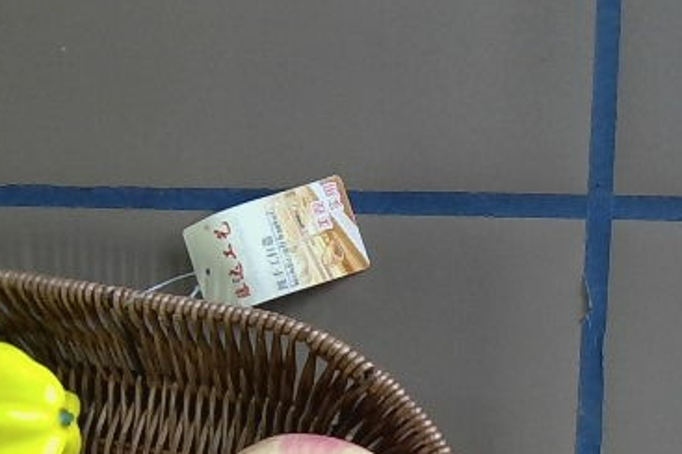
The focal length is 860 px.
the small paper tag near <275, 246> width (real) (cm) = 4.1
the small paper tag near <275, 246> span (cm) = 7.0
